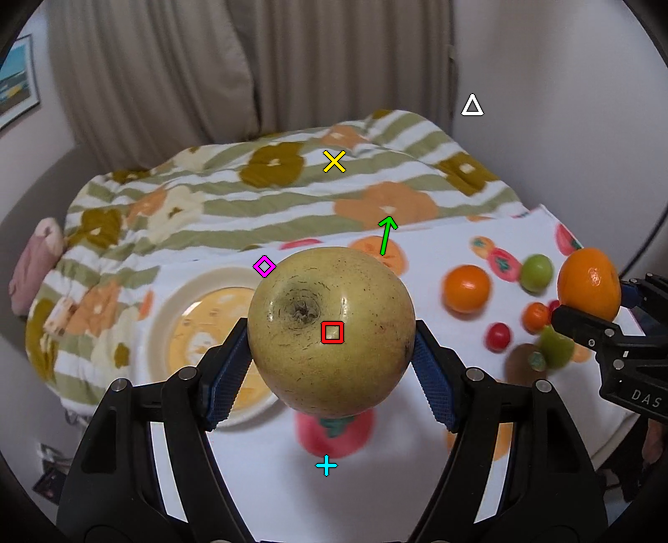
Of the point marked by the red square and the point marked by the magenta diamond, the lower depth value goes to the point marked by the red square.
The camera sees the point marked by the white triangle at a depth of 95.7 centimeters.
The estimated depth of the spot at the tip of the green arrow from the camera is 65.1 centimeters.
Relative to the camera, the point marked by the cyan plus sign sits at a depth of 17.5 centimeters.
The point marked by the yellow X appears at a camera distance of 79.3 centimeters.
